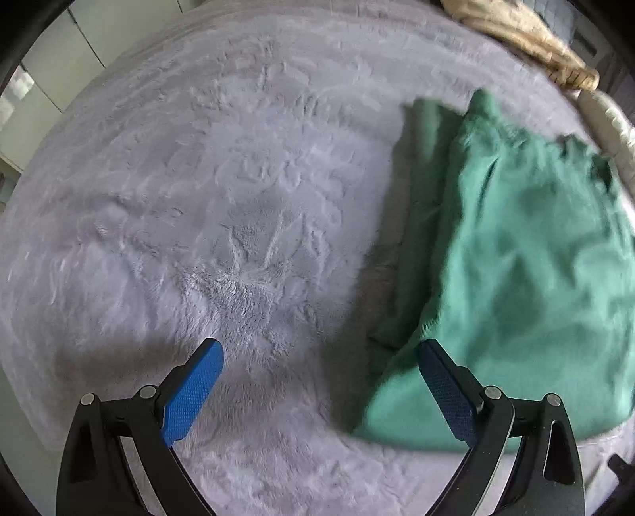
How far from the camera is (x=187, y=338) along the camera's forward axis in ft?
0.432

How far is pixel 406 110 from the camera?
17.7 centimetres

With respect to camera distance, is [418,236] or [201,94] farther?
[201,94]

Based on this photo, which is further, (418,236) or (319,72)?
(319,72)

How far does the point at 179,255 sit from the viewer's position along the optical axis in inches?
5.69

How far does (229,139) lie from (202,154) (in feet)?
0.082

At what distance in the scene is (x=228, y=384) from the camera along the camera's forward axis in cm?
12.5

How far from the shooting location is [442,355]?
0.089 meters

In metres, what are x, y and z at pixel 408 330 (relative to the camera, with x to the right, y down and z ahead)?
(0.050, 0.034, 0.127)

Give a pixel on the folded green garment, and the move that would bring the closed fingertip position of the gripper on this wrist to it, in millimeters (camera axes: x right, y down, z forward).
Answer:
(516,258), offset (138, -42, -1)

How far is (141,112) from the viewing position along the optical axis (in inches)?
7.25

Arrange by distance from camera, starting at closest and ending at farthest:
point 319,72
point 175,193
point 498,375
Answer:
1. point 498,375
2. point 175,193
3. point 319,72

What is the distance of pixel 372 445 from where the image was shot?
0.114 meters

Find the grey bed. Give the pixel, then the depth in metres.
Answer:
[199, 179], 0.156 metres

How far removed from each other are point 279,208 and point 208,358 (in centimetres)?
9.9

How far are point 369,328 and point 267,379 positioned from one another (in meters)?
0.066

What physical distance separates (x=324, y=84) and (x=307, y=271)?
17.7cm

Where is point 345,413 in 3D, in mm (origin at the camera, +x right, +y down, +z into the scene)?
(15, 82, 122)

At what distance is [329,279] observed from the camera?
0.470ft
